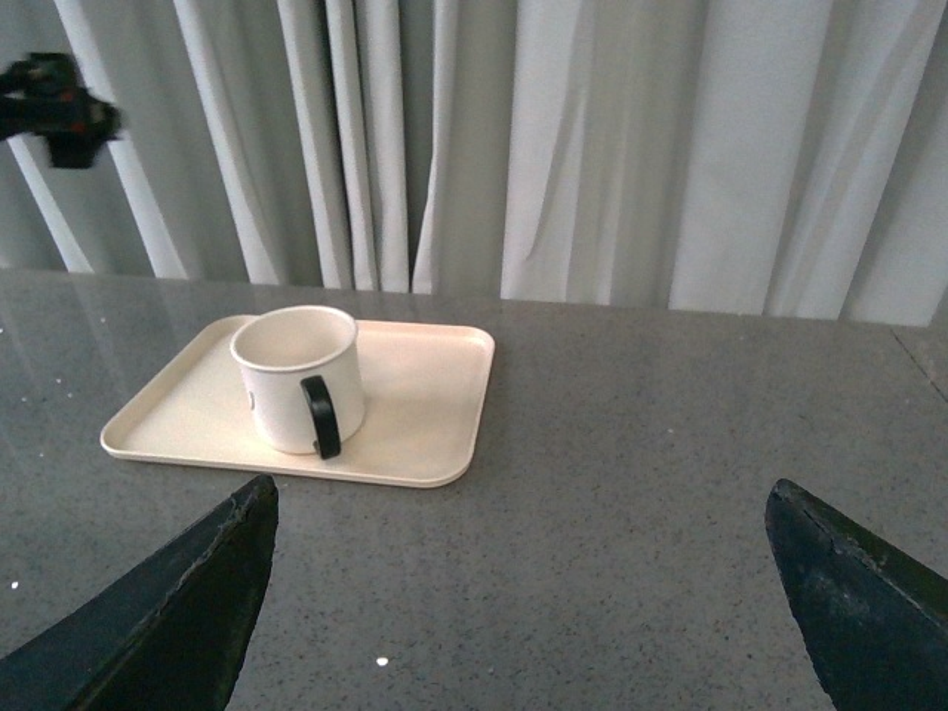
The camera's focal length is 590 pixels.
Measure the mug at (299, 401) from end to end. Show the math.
Physical size: about 12.1 cm
Edges: (290, 307), (305, 453)
Apparent size = sqrt((305 - 290)^2 + (453 - 307)^2) = 147 px
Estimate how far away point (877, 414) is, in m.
0.501
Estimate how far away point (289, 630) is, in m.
0.339
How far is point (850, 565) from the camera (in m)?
0.079
